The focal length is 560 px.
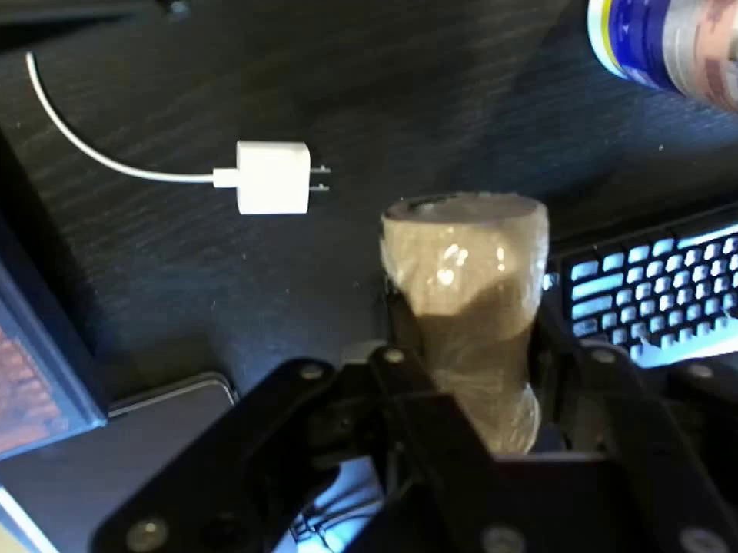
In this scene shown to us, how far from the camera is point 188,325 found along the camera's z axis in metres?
0.40

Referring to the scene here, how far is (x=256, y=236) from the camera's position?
1.260 feet

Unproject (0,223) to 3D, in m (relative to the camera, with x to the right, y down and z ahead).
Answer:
(-0.205, -0.030, 0.314)

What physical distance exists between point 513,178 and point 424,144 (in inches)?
3.12

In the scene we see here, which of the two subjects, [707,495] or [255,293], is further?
[255,293]

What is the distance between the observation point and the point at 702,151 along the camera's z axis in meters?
0.46

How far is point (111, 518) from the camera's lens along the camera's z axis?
0.08m

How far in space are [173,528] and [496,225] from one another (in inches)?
4.18

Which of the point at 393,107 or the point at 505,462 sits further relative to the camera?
the point at 393,107

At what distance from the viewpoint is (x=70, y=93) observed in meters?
0.31

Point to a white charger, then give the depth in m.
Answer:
[273,178], 0.346 m

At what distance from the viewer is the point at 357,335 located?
1.464ft

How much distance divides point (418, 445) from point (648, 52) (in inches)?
12.92

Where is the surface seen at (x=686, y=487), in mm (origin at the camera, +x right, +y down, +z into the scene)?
(45, 30, 80)

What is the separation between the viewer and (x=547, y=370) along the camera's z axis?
0.487 ft

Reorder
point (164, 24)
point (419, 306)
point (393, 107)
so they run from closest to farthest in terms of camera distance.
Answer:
point (419, 306)
point (164, 24)
point (393, 107)

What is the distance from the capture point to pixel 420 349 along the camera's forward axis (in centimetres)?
14.3

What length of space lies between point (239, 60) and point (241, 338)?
0.20 m
